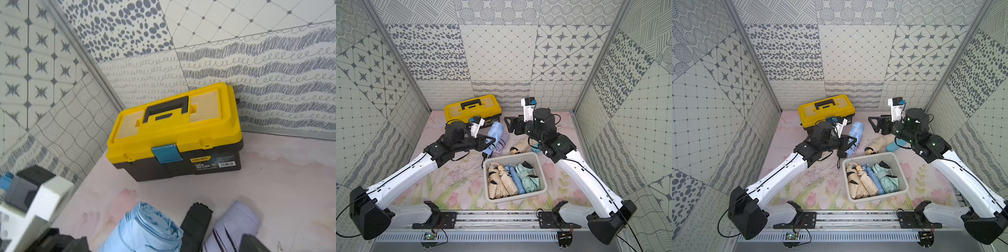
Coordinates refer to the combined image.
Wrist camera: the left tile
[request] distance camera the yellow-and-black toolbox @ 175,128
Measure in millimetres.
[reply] approx. 464 millimetres
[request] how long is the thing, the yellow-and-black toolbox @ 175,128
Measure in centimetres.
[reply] approx. 34.2 centimetres
